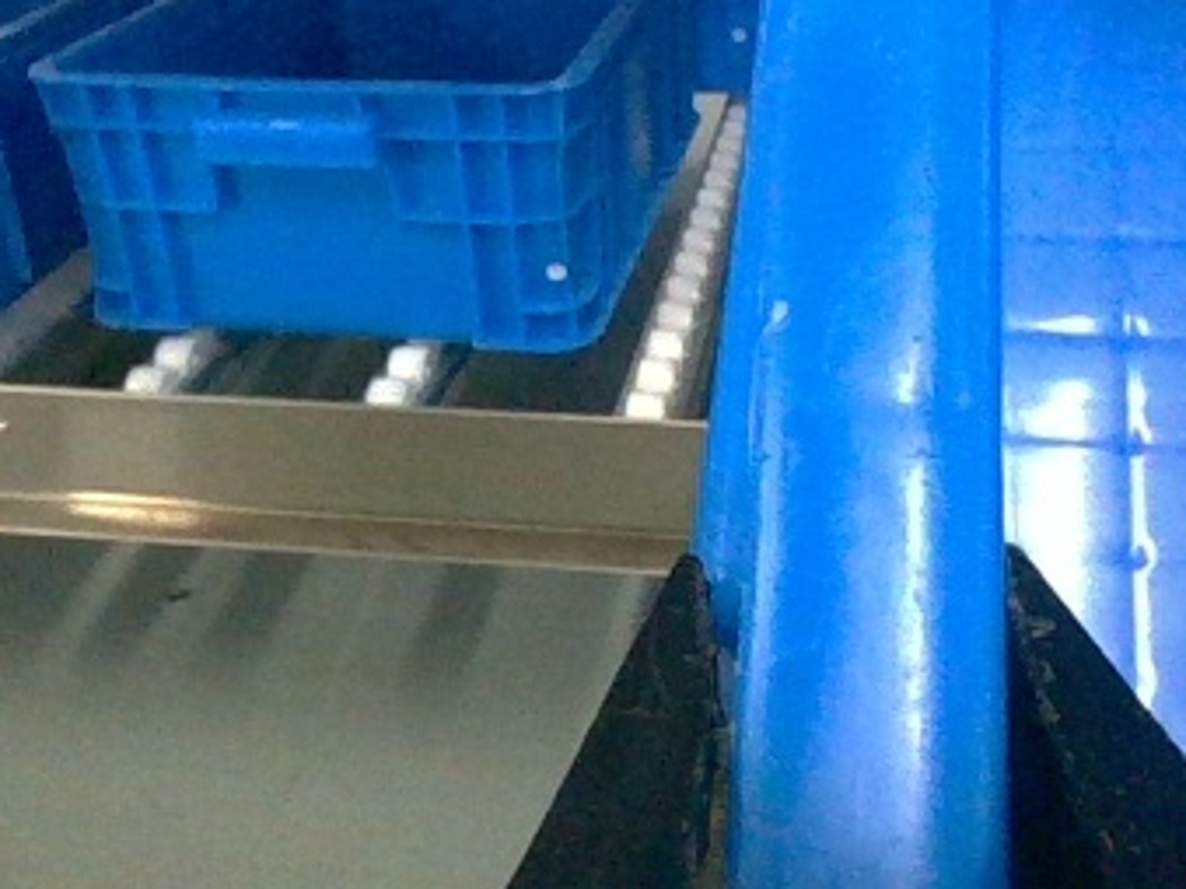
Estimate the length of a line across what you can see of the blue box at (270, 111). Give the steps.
True size ≈ 39.3 cm
Edges: (35, 96), (687, 140)
Apparent size = √((687 - 35)² + (140 - 96)²) = 653 px
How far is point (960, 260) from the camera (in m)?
0.10
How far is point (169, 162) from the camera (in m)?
0.76
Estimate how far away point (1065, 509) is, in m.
0.24
